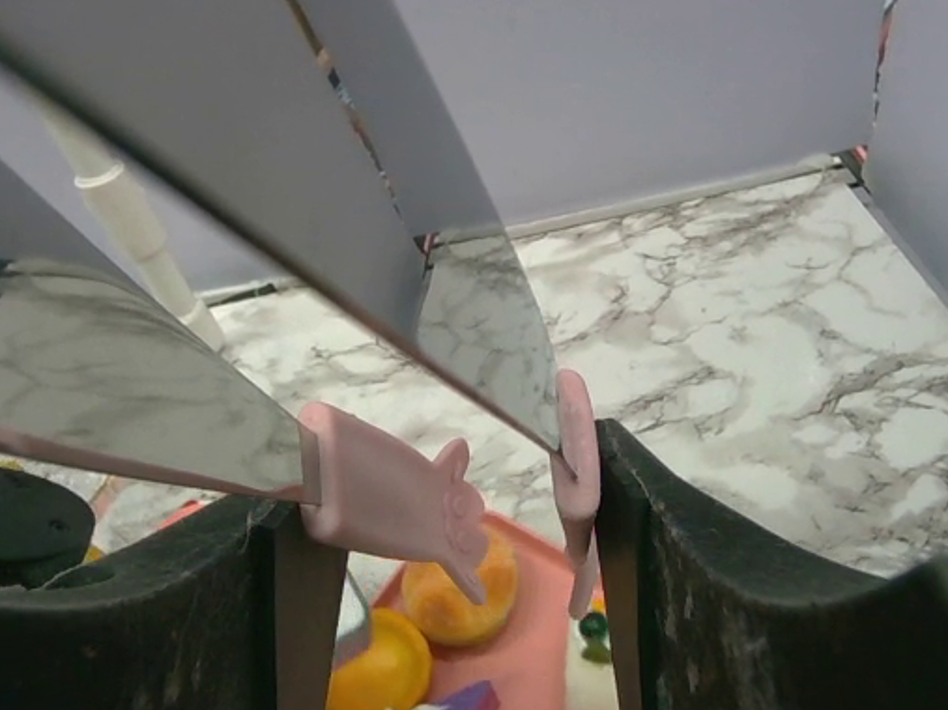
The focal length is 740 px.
Left or right: which lateral move takes the gripper away from the pink tray at (522, 662)?
Answer: left
Is the small cake at (438, 608) positioned to the right of the end effector? Reply YES or NO.
Answer: NO
Does moving the gripper forward 0.08 m result in the fingertips passing the small cake at (438, 608)? Reply YES or NO.
Answer: YES
